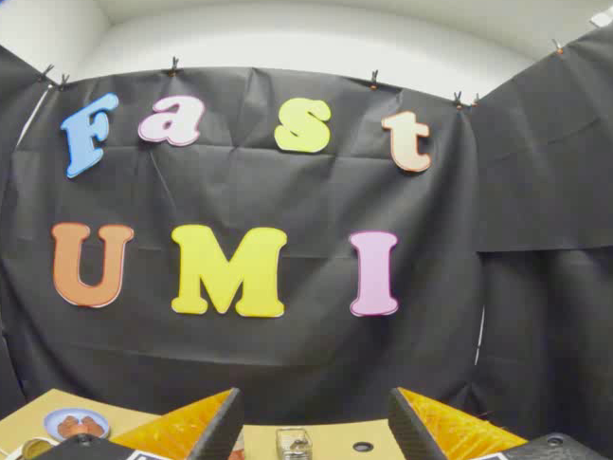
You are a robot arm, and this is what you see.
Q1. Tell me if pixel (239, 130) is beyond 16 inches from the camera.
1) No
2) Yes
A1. 2

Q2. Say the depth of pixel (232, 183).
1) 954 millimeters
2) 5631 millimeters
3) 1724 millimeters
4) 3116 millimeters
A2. 1

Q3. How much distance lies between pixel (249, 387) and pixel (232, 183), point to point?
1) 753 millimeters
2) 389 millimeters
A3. 1

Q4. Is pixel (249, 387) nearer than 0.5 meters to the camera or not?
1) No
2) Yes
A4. 1

